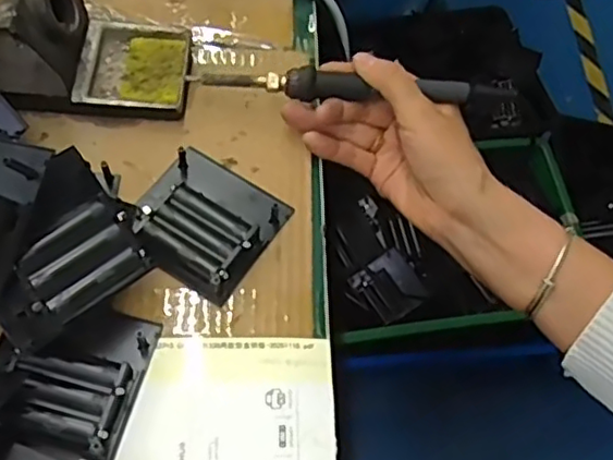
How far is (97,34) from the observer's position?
0.458m

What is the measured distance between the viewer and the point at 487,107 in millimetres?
1035

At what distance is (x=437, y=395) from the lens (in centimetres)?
112.5

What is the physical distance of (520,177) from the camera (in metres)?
1.034

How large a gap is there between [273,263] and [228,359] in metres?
0.064

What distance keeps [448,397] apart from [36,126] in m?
0.867

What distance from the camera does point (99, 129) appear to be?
17.33 inches

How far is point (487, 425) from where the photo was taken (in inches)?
42.94

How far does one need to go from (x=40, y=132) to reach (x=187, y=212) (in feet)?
0.386

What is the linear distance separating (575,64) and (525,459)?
942 mm

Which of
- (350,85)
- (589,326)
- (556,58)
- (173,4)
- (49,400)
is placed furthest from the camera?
(556,58)

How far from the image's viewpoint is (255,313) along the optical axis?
0.387m

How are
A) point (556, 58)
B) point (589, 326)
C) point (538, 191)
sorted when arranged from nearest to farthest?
point (589, 326) < point (538, 191) < point (556, 58)

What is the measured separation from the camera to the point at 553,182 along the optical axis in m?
1.015

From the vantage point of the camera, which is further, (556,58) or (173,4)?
(556,58)

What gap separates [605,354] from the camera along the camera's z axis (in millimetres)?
386

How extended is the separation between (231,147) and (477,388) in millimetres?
796

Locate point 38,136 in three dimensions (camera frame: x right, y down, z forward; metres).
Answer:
(-0.170, -0.059, 0.430)

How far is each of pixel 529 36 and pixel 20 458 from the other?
1.593 meters

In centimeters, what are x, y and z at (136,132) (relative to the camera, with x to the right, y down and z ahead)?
(-11.1, -6.4, 44.2)

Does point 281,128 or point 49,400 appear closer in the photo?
point 49,400

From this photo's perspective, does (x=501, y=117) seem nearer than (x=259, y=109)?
No

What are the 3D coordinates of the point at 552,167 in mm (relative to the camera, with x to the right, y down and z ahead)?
(370, -94, 1018)
